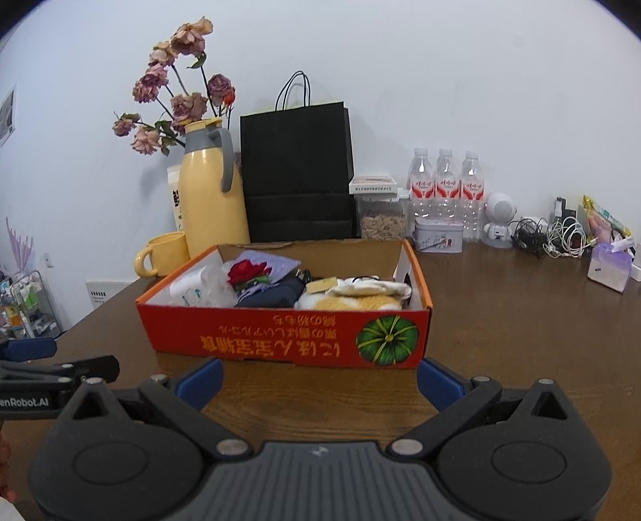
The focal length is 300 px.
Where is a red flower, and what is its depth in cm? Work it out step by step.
Location: (243, 270)
Edges: (228, 277), (266, 263)
Size in pixels = sqrt((266 - 228)^2 + (277 - 263)^2) = 40 px
True size: about 5.2 cm
Distance = focal length * true size / size in pixels = 300 * 5.2 / 40 = 39.0 cm
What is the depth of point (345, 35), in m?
0.539
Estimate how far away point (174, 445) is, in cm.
5.1
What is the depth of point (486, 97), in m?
0.538
